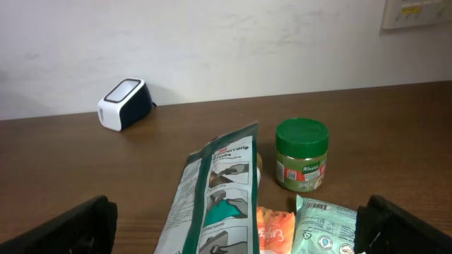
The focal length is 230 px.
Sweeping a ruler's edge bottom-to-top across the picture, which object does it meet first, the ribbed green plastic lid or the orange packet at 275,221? The orange packet.
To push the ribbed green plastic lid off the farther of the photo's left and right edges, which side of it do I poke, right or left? Right.
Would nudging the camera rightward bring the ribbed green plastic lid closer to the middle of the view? Yes.
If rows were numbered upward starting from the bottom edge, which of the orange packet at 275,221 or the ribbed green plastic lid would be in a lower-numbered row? The orange packet.
